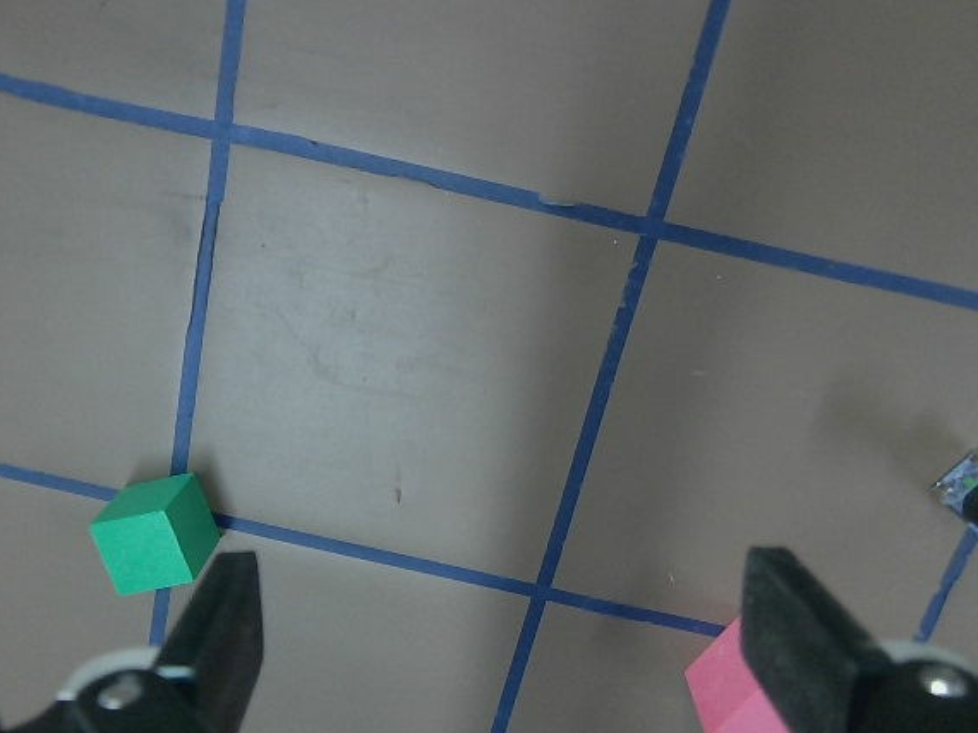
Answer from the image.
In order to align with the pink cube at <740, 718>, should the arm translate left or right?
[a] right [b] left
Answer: a
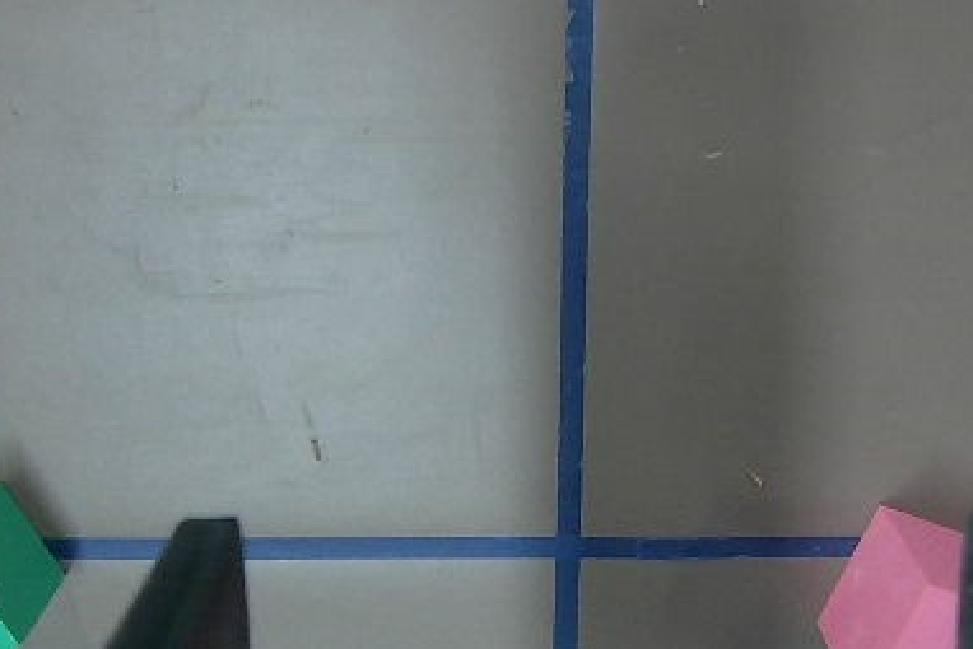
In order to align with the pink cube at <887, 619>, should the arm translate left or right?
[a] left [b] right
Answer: b
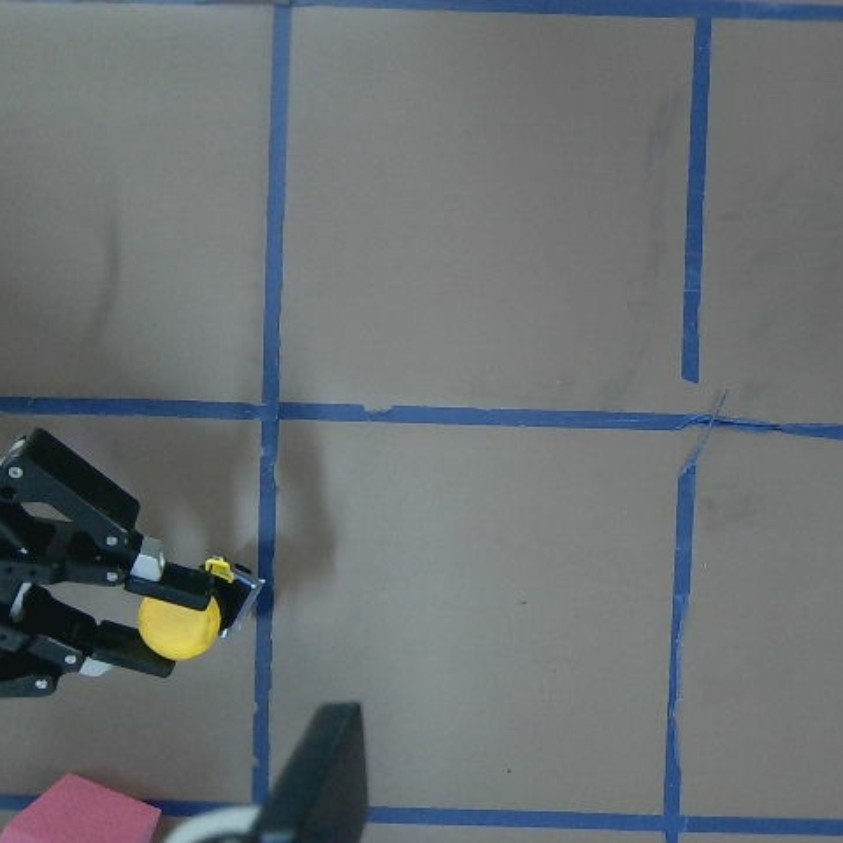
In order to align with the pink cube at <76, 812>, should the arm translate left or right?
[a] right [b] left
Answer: b
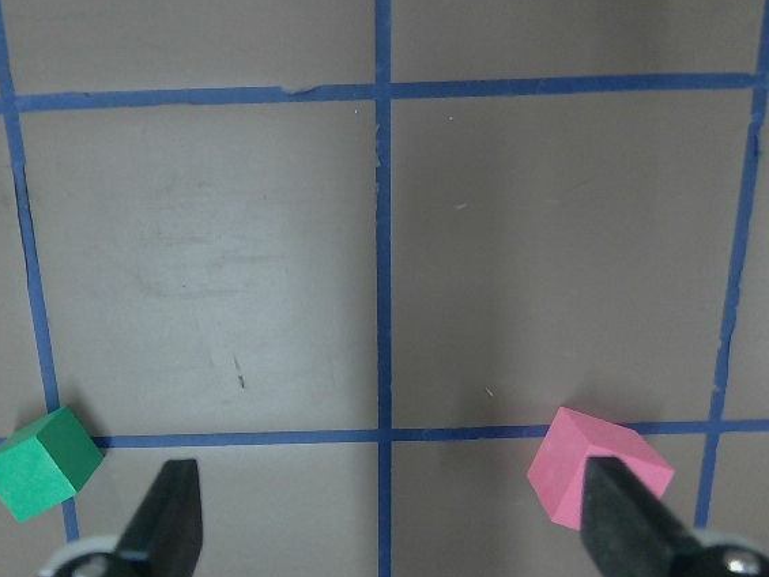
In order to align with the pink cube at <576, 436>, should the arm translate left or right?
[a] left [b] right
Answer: b
